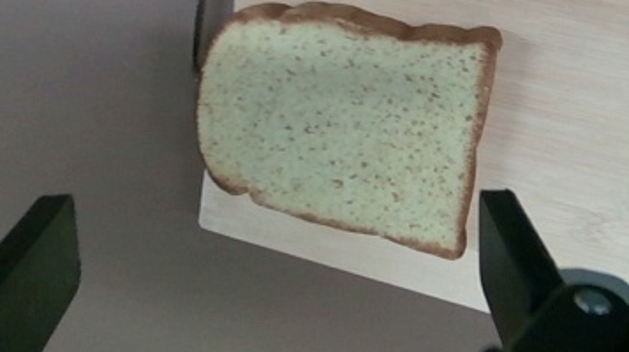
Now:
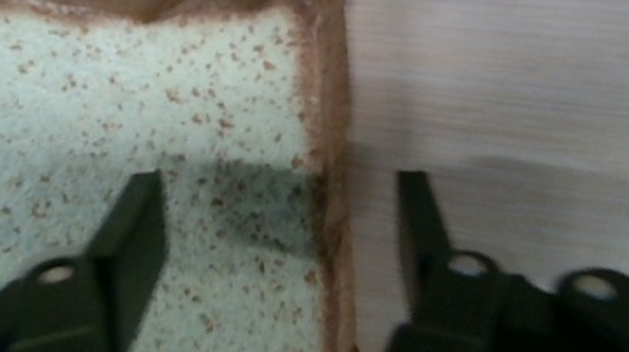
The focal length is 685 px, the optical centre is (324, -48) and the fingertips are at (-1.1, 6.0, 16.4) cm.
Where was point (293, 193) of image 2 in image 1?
[462, 132]
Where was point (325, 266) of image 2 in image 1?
[470, 171]
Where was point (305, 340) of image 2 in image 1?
[450, 208]
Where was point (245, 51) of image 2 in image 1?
[455, 61]
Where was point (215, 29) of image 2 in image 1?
[442, 48]
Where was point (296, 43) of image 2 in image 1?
[483, 61]
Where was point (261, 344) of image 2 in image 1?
[425, 209]
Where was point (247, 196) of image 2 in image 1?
[437, 132]
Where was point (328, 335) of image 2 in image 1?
[464, 206]
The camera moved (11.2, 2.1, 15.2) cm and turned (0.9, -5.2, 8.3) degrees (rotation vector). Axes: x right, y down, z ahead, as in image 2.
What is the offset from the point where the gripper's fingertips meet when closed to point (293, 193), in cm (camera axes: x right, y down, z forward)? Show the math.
Same point in image 1: (462, 132)
Lens distortion: small
With the camera's turn undone = (462, 132) rotated by (-0.9, 5.2, -8.3) degrees = (555, 121)
Disparity in x = 555 − 293 = 262 px
Pixels from centre = 555 − 324 = 231 px
Depth = (focal length × move right − pixels from centre × move ahead) ÷ disparity = (685 × 11.2 − 231 × 15.2) ÷ 262 = (7672 − 3511.2) ÷ 262 = 4160.8 ÷ 262 = 15.9 cm
Right of the camera = (x − centre x) × depth ÷ focal length = (293 − 324) × 15.9 ÷ 685 = -0.7 cm
Down from the camera = (y − centre y) × depth ÷ focal length = (193 − (-48)) × 15.9 ÷ 685 = 5.6 cm
From the fingertips = (right, down, depth) − fingertips = (-0.7, 5.6, 15.9) − (-1.1, 6.0, 16.4) = (0.4, -0.4, -0.5) cm
Is that point where the fingertips would close? yes
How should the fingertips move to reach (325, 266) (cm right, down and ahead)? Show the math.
Same point in image 1: (470, 171)
Lens distortion: small
With the camera's turn undone = (470, 171) rotated by (-0.9, 5.2, -8.3) degrees = (569, 160)
Disparity in x = 569 − 325 = 244 px
Pixels from centre = 569 − 324 = 245 px
Depth = (focal length × move right − pixels from centre × move ahead) ÷ disparity = (685 × 11.2 − 245 × 15.2) ÷ 244 = (7672 − 3724) ÷ 244 = 3948 ÷ 244 = 16.2 cm
Right of the camera = (x − centre x) × depth ÷ focal length = (325 − 324) × 16.2 ÷ 685 = 0.0 cm
Down from the camera = (y − centre y) × depth ÷ focal length = (266 − (-48)) × 16.2 ÷ 685 = 7.4 cm
From the fingertips = (right, down, depth) − fingertips = (0.0, 7.4, 16.2) − (-1.1, 6.0, 16.4) = (1.1, 1.4, -0.2) cm
Is that point where the fingertips would close? maybe
